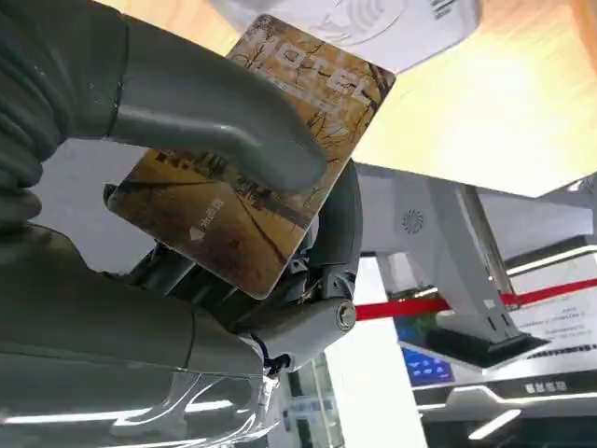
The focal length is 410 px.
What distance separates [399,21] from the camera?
0.526 feet

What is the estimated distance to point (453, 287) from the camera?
52.35 inches

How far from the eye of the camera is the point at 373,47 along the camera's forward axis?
0.566 feet

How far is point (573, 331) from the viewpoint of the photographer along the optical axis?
6411 millimetres

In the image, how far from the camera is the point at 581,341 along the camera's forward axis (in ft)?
20.73

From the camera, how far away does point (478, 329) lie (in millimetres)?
1261

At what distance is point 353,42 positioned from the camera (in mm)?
168

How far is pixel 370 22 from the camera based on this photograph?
159mm
